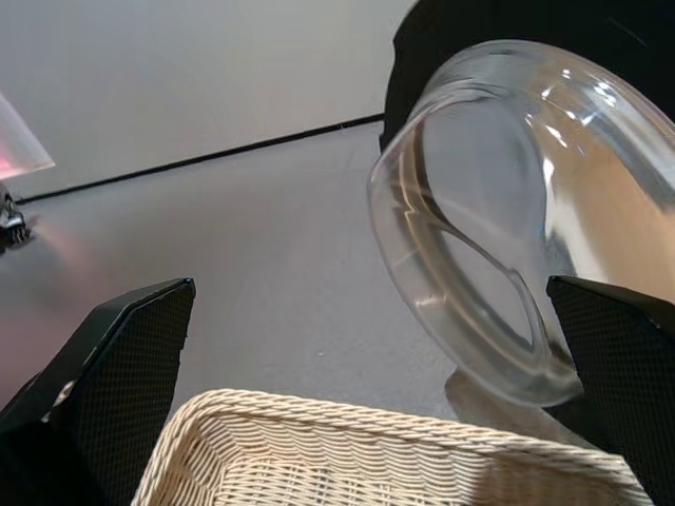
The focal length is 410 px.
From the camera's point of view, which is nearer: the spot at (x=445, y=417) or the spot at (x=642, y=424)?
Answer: The spot at (x=642, y=424).
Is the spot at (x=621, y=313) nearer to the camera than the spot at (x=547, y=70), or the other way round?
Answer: The spot at (x=621, y=313).
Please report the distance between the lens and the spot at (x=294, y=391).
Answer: 726 mm.
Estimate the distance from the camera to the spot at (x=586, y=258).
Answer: 225 mm.
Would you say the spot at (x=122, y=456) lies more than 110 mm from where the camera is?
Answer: No.
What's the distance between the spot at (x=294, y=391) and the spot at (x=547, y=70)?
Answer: 645 mm.
